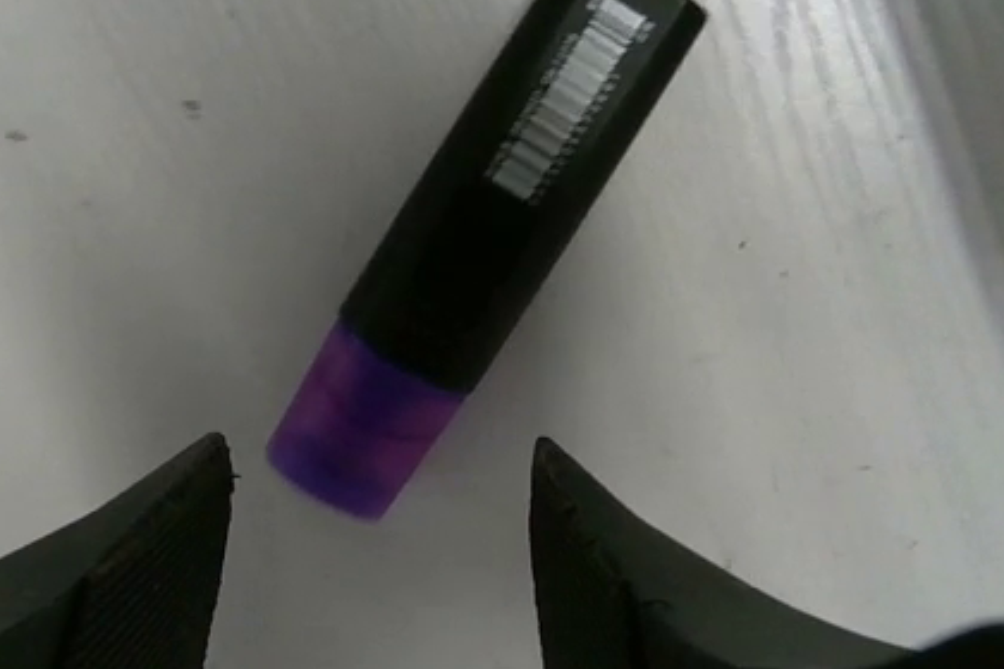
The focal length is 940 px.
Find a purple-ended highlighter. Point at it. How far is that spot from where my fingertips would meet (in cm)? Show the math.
Where the fingertips would meet: pixel (376, 457), depth ≈ 14.9 cm
Purple-ended highlighter: pixel (536, 146), depth ≈ 14.5 cm
Forward = object depth - fingertip depth = 14.5 - 14.9 = -0.4 cm
Right of the fingertips ≈ 2.5 cm
Down from the fingertips ≈ -4.8 cm
Straight-line distance = √(forward² + right² + down²) = √((-0.4)² + 2.5² + (-4.8)²) = 5.4 cm
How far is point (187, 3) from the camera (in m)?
0.158
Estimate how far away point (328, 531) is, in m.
0.193
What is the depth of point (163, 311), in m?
0.180
